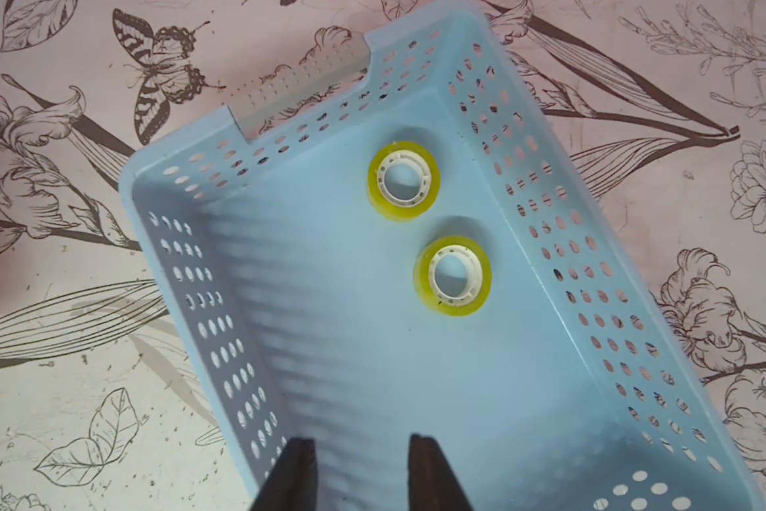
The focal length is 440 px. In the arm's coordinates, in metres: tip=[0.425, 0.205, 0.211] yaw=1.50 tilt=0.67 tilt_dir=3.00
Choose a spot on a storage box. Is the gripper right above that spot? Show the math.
Storage box: pixel (355, 372)
Where the gripper would land: (348, 365)
Gap right in the picture ≈ 0.004 m
Gap up in the picture ≈ -0.004 m
Picture right, in the arm's axes = (cos(yaw), sin(yaw)) = (cos(1.50), sin(1.50)) = (0.071, 0.997)
Picture up, in the arm's axes = (-sin(yaw), cos(yaw)) = (-0.997, 0.071)
Move = gap right · picture right + gap up · picture up = 0.004 · (0.071, 0.997) + (-0.004) · (-0.997, 0.071) = (0.004, 0.004) m
New position = tip + move = (0.425, 0.205) + (0.004, 0.004) = (0.429, 0.209) m
Length of the move = √(0.004² + 0.004²) = 0.006 m
Lined up (within 0.02 m)? 0.006 < 0.02, so yes
